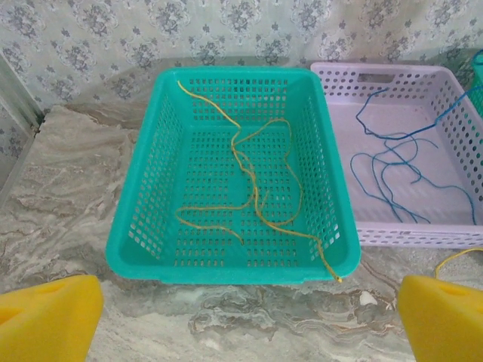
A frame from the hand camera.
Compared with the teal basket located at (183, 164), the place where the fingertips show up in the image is lower.
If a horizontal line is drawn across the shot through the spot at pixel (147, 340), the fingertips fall above it.
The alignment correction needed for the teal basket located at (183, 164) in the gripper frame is 10.9 cm left and 11.7 cm down.
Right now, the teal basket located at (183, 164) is 42.4 cm from the gripper tips.
